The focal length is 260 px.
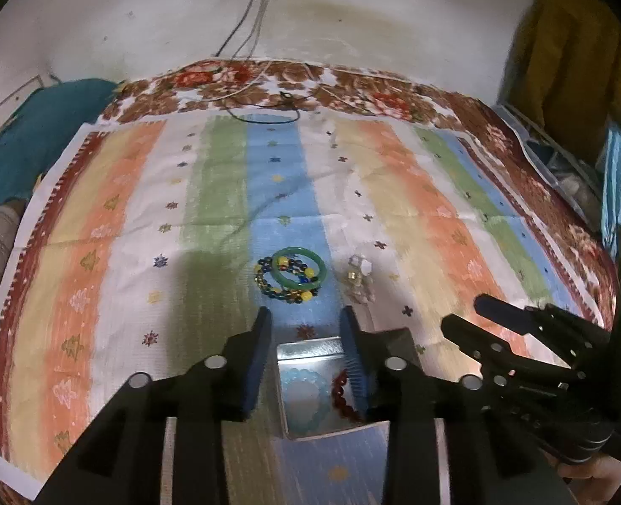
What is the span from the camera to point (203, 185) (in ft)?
1.37

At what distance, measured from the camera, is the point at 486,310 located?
0.547ft

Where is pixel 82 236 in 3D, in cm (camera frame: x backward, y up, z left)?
(-31.0, 2.6, 38.2)

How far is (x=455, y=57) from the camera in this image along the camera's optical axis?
2.473ft

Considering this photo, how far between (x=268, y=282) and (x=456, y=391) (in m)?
0.28

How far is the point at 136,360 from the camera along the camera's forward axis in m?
0.23

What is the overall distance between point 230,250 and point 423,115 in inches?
32.33

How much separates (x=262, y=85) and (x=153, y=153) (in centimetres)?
44.1

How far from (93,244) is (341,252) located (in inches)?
15.59

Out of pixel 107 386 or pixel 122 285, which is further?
pixel 122 285

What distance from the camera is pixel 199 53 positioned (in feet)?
2.12

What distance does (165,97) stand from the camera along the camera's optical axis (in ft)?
1.97

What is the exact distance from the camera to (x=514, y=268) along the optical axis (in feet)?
1.38

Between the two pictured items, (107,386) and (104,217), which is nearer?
(107,386)

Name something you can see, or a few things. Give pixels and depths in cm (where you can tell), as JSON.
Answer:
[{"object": "dark red bead bracelet", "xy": [340, 393]}, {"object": "metal tin", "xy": [306, 346], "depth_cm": 23.5}, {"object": "green bangle", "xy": [299, 267]}, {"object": "pale blue bead bracelet", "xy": [305, 393]}, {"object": "multicoloured bead bracelet", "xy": [285, 290]}]

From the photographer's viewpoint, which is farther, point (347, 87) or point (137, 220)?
point (347, 87)

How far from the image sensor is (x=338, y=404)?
24.7cm

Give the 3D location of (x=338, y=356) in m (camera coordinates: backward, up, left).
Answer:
(-0.279, -0.118, -0.032)
